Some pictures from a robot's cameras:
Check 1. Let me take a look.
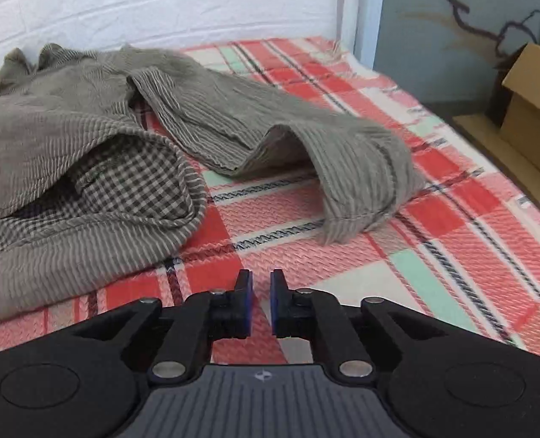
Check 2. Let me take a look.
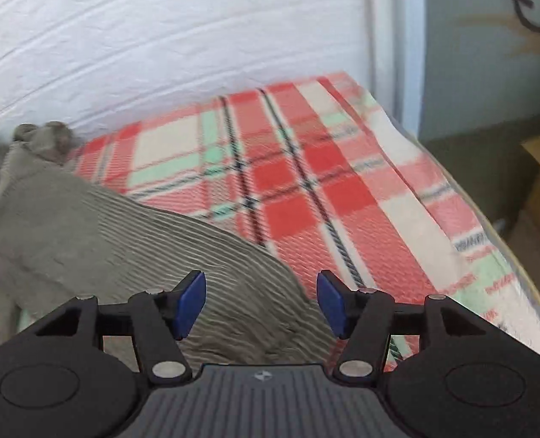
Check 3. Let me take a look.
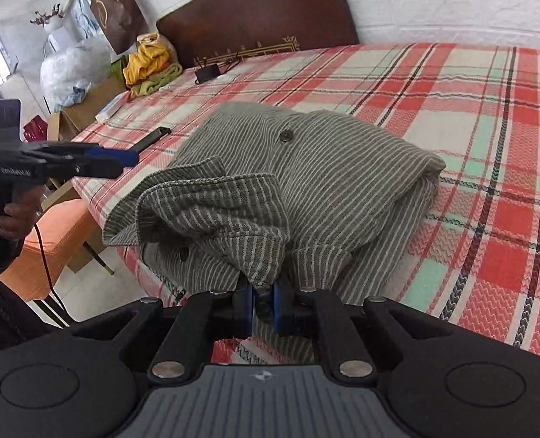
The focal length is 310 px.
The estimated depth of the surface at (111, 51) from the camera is 1360 mm.
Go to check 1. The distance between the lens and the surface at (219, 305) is 97 mm.
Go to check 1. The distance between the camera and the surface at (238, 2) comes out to 391 mm.
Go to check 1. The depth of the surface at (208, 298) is 95 mm.
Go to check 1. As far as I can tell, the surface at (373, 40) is 482 mm from the camera.
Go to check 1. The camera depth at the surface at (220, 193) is 225 mm.
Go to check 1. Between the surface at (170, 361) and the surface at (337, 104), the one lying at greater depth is the surface at (337, 104).
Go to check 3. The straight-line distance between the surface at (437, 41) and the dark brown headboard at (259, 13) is 468 mm.
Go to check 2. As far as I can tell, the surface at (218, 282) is 194 mm from the camera.
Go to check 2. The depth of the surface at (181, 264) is 208 mm.
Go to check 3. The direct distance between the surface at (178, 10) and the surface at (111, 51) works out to 693 mm.
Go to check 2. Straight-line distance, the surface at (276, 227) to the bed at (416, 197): 103 mm.
